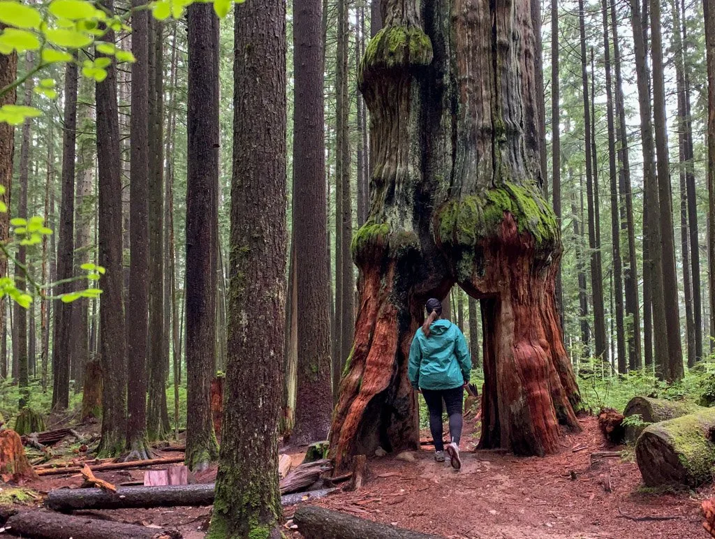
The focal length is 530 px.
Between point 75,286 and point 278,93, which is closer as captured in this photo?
point 278,93

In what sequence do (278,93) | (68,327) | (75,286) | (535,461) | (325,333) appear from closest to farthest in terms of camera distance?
(278,93)
(535,461)
(325,333)
(68,327)
(75,286)

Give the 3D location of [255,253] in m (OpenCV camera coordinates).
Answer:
(-0.92, -0.15, 4.81)

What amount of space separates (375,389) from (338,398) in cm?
59

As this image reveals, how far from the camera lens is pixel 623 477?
5832 millimetres

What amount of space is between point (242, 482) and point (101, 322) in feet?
25.9

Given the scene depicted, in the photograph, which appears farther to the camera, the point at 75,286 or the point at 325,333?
the point at 75,286

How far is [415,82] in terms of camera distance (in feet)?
27.3

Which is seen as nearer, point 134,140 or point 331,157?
point 134,140

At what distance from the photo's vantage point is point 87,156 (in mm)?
18781

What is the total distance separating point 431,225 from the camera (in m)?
7.97

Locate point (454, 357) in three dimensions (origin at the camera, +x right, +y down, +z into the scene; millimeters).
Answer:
(1331, 1197, 7297)

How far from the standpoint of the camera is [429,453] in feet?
24.8

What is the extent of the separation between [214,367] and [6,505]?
4529 millimetres

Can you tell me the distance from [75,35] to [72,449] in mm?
12443

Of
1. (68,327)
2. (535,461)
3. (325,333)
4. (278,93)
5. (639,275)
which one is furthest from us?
(639,275)

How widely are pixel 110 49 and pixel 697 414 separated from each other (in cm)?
619

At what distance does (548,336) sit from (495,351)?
2.95 ft

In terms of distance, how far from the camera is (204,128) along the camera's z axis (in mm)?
8930

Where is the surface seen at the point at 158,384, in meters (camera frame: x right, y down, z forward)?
(-4.73, 2.72, 12.67)

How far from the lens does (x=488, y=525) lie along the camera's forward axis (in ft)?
16.9

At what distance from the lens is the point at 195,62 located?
896 centimetres

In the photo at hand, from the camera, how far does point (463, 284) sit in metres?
7.45
